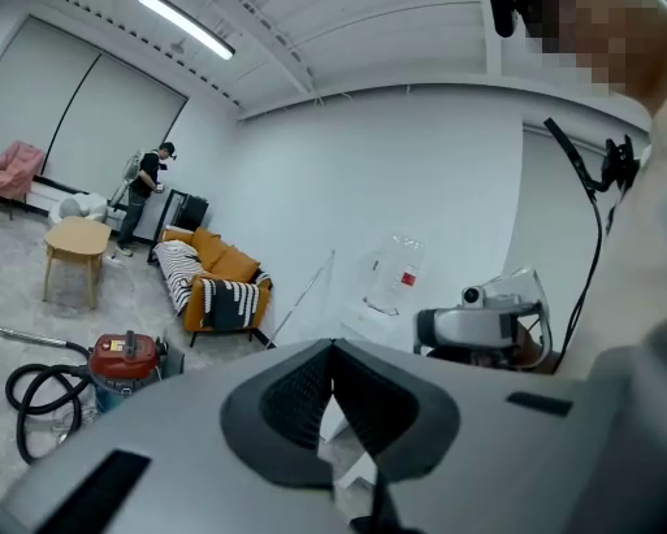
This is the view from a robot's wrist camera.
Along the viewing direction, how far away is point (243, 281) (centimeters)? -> Point (243, 281) sits about 168.4 centimeters away.
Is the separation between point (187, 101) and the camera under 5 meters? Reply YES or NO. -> YES
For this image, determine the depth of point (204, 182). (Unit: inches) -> I'd estimate 110.8 inches.
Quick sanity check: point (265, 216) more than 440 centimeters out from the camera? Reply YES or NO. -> NO
